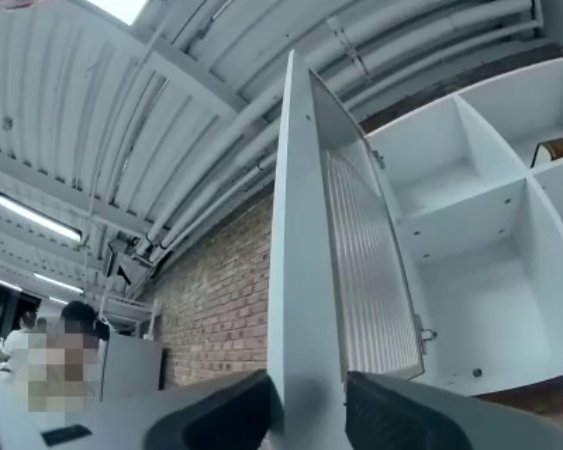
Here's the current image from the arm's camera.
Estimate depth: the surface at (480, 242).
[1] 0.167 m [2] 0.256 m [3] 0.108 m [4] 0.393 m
[4]
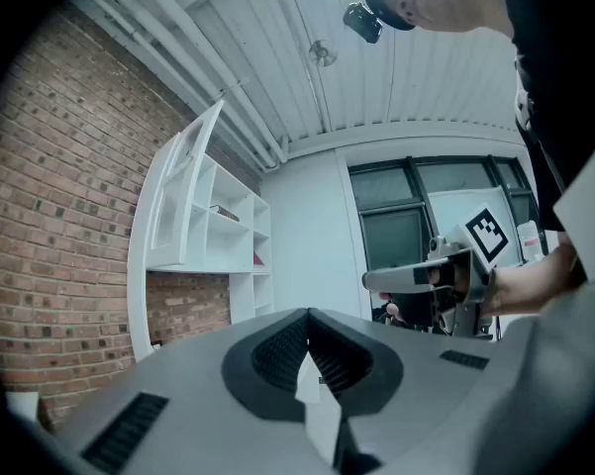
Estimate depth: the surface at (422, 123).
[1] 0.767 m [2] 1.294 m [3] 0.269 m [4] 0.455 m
[2]
